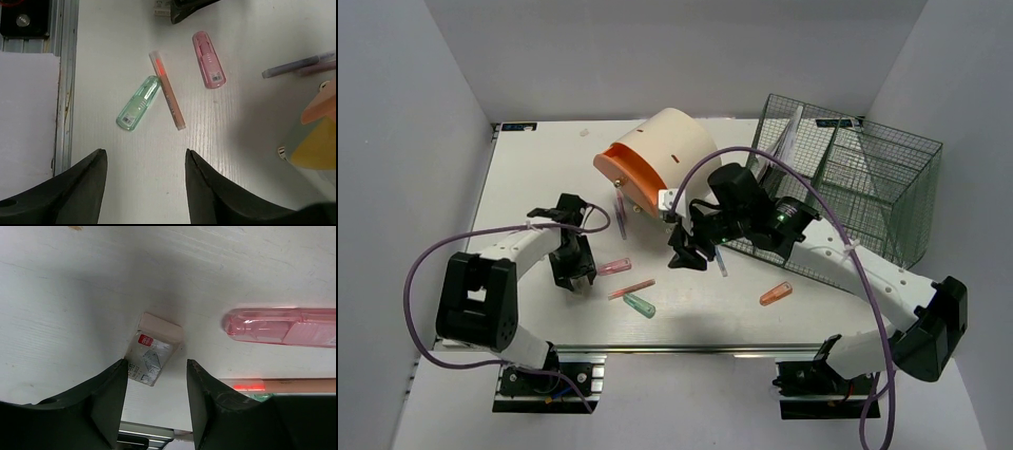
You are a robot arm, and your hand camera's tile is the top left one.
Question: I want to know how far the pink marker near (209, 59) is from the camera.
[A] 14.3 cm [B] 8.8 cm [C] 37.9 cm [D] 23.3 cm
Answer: C

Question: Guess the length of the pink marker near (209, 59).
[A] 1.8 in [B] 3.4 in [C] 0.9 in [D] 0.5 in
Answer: B

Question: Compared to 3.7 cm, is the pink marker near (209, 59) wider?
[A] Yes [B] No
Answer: B

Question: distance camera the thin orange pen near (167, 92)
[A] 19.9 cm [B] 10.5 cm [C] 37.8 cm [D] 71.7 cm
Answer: C

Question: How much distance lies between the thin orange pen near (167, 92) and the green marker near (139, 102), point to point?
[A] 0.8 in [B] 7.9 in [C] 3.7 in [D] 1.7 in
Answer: D

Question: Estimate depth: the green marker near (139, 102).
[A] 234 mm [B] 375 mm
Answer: B

